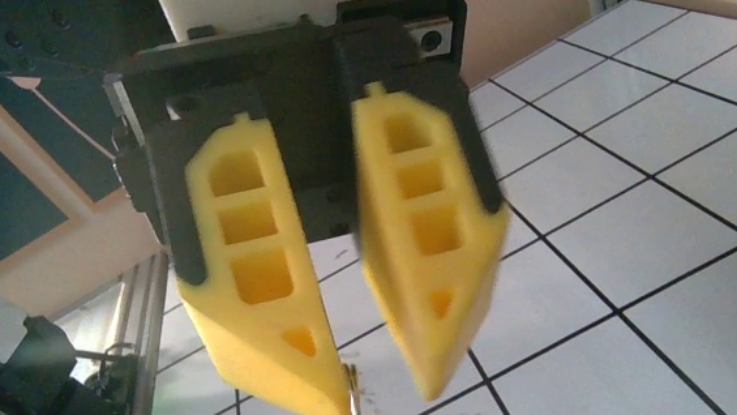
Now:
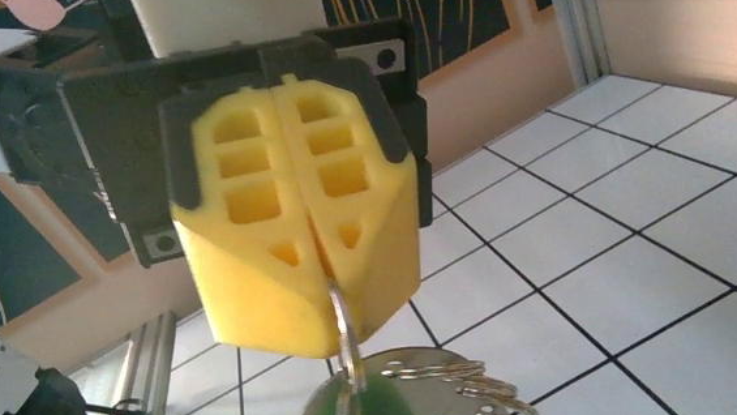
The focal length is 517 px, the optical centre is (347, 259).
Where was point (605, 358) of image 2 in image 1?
[610, 311]
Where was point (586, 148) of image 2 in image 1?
[600, 82]
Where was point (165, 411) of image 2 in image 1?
[158, 355]
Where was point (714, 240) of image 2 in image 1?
[734, 187]
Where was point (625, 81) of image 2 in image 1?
[646, 6]
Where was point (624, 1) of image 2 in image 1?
out of view
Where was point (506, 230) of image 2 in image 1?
[510, 172]
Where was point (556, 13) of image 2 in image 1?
out of view
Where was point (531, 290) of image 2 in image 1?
[535, 237]
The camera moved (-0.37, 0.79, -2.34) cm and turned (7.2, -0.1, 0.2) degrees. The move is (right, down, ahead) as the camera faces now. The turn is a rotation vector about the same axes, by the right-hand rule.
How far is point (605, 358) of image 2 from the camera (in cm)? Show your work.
Same point in image 1: (610, 311)
Lens distortion: small
Without the rotation = (610, 311) rotated by (-7.2, 0.1, -0.2) degrees = (617, 377)
Shift in y = 377 - 358 = 19 px
Pixels from centre = 377 - 259 = 118 px
Depth = (focal length × move down - pixels from centre × move ahead) / shift = (517 × 0.79 - 118 × (-2.34)) / 19 = (408.43 - (-276.12)) / 19 = 684.55 / 19 = 36.0 cm
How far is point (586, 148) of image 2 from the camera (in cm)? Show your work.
Same point in image 1: (600, 82)
Lens distortion: small
Without the rotation = (600, 82) rotated by (-7.2, 0.1, -0.2) degrees = (592, 151)
Shift in x = 592 - 586 = 6 px, too small to triangulate
Estimated depth ≈ 58.9 cm
